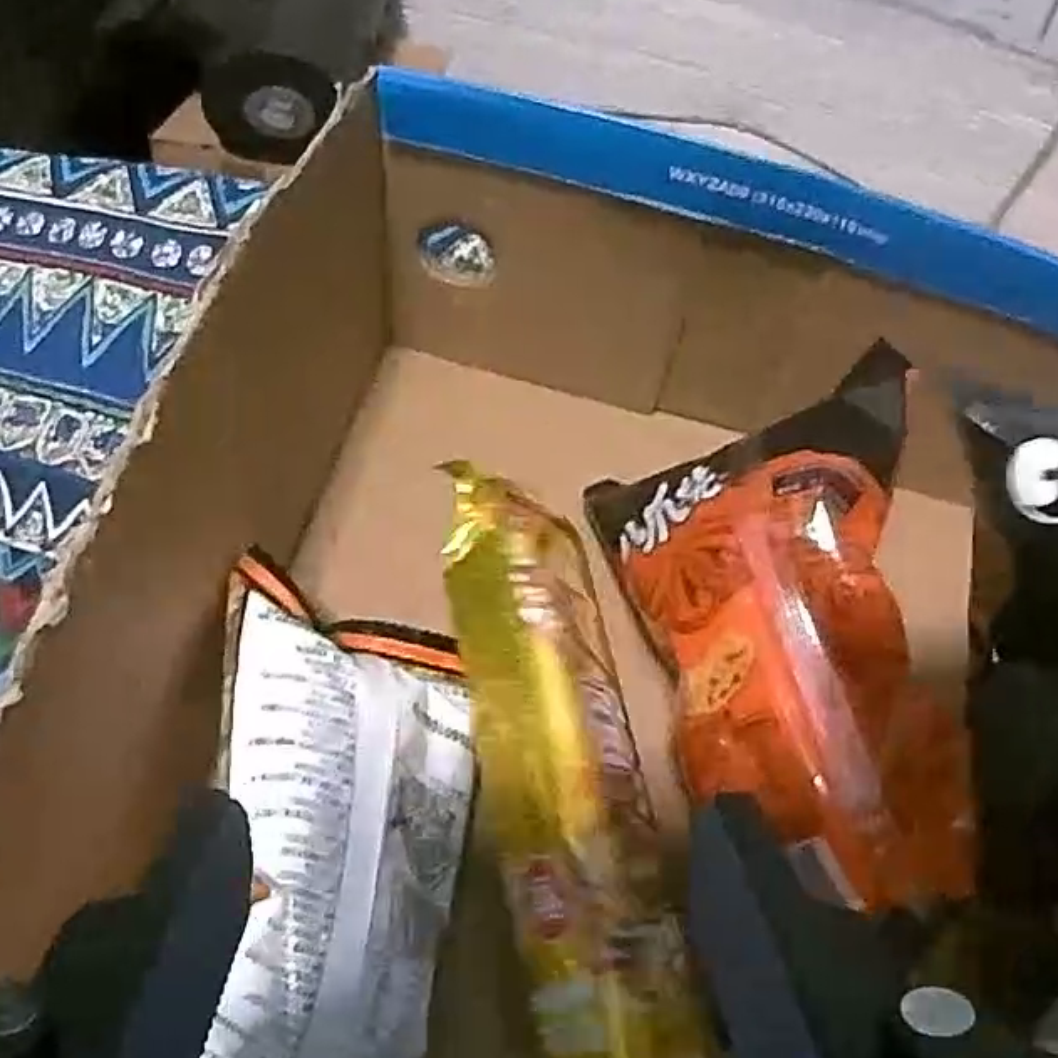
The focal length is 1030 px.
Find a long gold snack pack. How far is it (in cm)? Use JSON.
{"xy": [589, 892], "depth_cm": 22.7}
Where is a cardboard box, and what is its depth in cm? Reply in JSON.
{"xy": [203, 490], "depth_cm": 22.4}
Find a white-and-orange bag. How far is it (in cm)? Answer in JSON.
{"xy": [337, 842], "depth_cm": 21.3}
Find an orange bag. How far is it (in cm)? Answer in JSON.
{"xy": [790, 691], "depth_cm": 22.2}
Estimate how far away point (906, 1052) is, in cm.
7.1
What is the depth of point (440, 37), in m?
0.89
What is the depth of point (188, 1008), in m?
0.09
